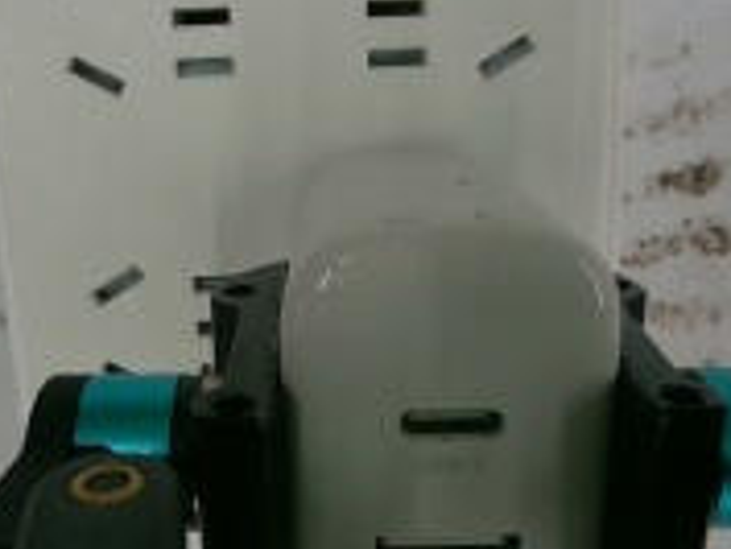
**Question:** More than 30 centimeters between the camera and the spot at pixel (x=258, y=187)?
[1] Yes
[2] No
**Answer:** [2] No

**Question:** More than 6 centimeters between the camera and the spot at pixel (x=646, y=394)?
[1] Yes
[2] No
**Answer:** [1] Yes

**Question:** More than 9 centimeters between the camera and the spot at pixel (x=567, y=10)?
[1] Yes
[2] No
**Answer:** [1] Yes

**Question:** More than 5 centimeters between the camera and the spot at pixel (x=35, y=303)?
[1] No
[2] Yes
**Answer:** [2] Yes

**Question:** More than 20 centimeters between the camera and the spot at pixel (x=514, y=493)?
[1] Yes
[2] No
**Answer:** [2] No

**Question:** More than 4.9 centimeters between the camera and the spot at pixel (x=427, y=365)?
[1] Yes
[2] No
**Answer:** [1] Yes

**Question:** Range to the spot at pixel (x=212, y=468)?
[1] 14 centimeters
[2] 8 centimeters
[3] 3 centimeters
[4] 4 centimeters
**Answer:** [2] 8 centimeters

